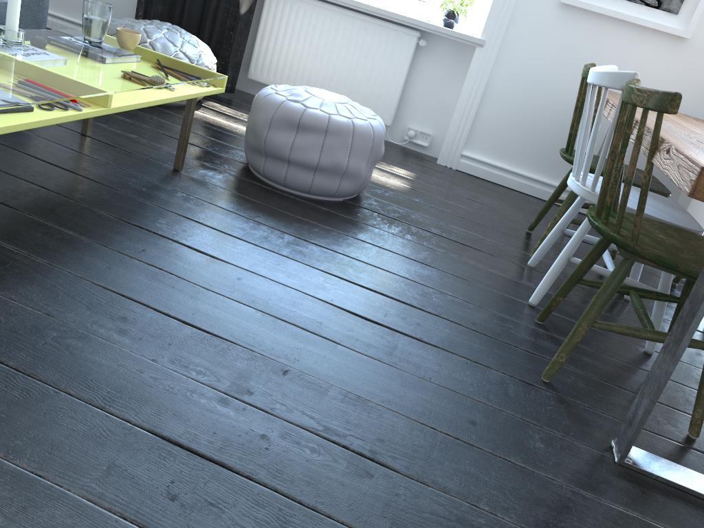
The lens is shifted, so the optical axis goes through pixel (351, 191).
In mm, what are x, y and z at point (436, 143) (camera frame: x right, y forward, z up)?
(532, 3797, 304)

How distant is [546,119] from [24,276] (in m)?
2.86

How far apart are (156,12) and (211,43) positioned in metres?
0.39

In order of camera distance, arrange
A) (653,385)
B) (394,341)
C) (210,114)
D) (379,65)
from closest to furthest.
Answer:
(653,385)
(394,341)
(210,114)
(379,65)

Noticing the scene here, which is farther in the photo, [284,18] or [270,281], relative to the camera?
[284,18]

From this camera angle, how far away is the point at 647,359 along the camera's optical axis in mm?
1970

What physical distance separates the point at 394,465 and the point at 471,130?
2.65 m

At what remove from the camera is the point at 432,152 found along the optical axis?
3.82m

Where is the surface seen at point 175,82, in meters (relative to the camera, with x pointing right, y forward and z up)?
(-2.53, 8.68, 1.57)

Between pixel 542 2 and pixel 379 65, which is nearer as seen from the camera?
pixel 542 2

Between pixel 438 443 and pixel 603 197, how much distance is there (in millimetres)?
822

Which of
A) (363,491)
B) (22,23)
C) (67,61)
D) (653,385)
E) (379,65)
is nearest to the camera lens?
(363,491)

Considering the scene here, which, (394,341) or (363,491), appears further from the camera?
(394,341)

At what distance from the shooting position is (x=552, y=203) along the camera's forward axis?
2.82 m

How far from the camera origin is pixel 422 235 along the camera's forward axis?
2.46 metres

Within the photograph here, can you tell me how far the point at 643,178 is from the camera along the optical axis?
1.49m

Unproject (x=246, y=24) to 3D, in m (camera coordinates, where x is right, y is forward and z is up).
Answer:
(-0.64, 3.67, 1.02)

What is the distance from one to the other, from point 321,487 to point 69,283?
79cm

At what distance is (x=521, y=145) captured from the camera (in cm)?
356

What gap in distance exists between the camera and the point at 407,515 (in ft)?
3.58

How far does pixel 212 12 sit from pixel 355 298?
2508 millimetres

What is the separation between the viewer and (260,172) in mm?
2519

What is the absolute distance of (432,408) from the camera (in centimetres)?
141
